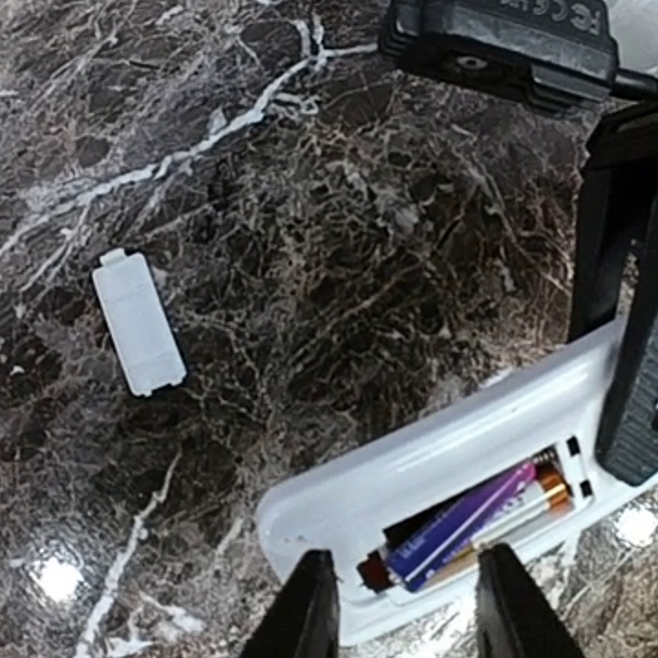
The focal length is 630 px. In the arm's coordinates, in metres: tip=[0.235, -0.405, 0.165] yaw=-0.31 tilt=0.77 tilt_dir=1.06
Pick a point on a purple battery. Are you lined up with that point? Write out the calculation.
Purple battery: pixel (443, 538)
Spot straight below the gripper: (373, 538)
Offset right in the picture ~ 0.017 m
Offset up in the picture ~ -0.001 m
Picture right, in the arm's axes = (cos(yaw), sin(yaw)) = (cos(-0.31), sin(-0.31)) = (0.952, -0.305)
Picture up, in the arm's axes = (-sin(yaw), cos(yaw)) = (0.305, 0.952)
Move = offset right * picture right + offset up * picture up = 0.017 * (0.952, -0.305) + (-0.001) * (0.305, 0.952) = (0.016, -0.006) m
Goal = tip + move = (0.235, -0.405) + (0.016, -0.006) = (0.251, -0.411) m
Length of the move = sqrt(0.016**2 + (-0.006)**2) = 0.017 m
Lined up (within 0.02 m)? 0.017 < 0.02, so yes
